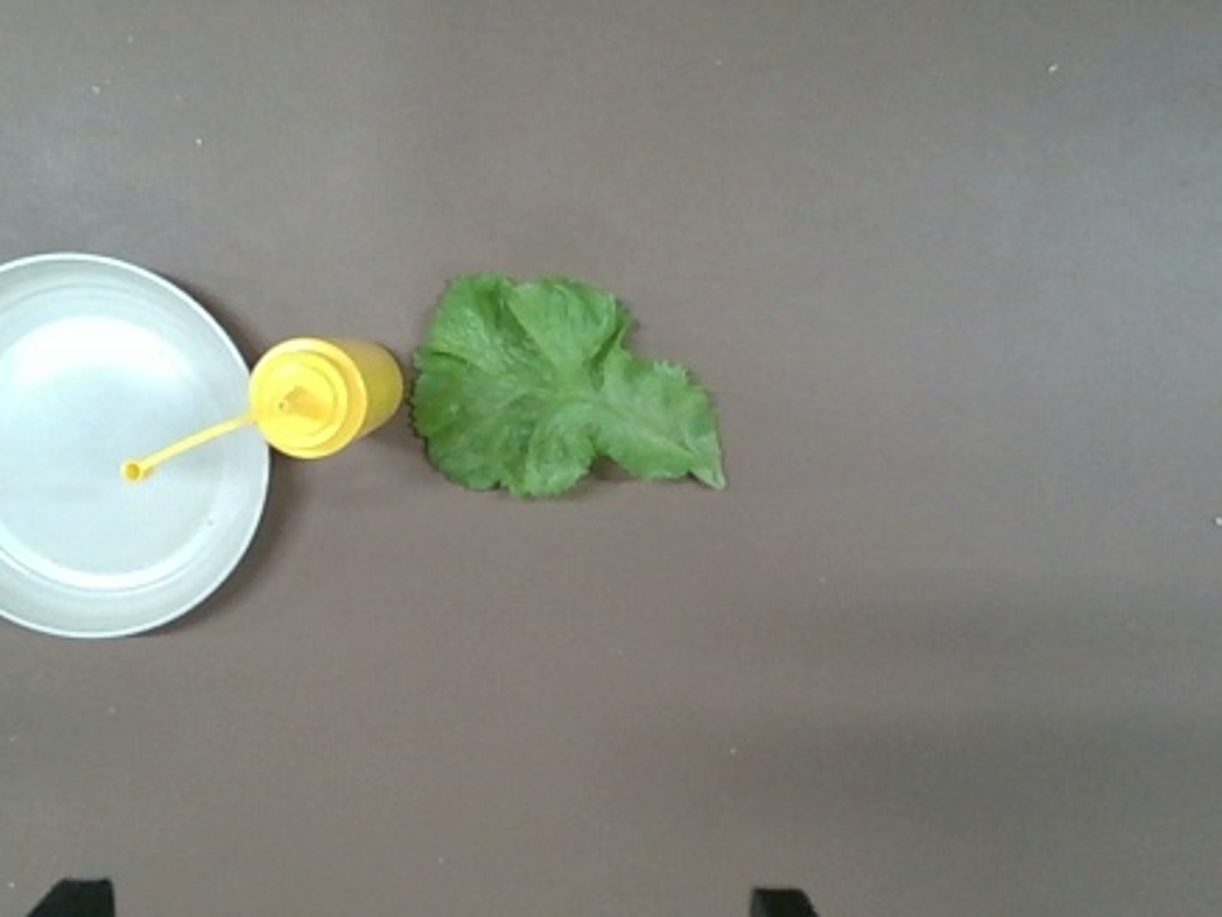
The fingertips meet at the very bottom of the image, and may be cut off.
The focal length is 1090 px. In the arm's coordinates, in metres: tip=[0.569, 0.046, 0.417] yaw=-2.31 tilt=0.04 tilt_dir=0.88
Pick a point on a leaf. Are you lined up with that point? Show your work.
Leaf: pixel (527, 390)
Spot straight below the gripper: (517, 538)
Gap right in the picture ~ 0.006 m
Gap up in the picture ~ 0.078 m
Picture right, in the arm's axes = (cos(yaw), sin(yaw)) = (cos(-2.31), sin(-2.31)) = (-0.674, -0.739)
Picture up, in the arm's axes = (-sin(yaw), cos(yaw)) = (0.739, -0.674)
Move = gap right * picture right + gap up * picture up = 0.006 * (-0.674, -0.739) + 0.078 * (0.739, -0.674) = (0.054, -0.057) m
Goal = tip + move = (0.569, 0.046) + (0.054, -0.057) = (0.623, -0.011) m
Length of the move = sqrt(0.054**2 + (-0.057)**2) = 0.079 m
Lined up (within 0.02 m)? 0.079 >= 0.02, so no
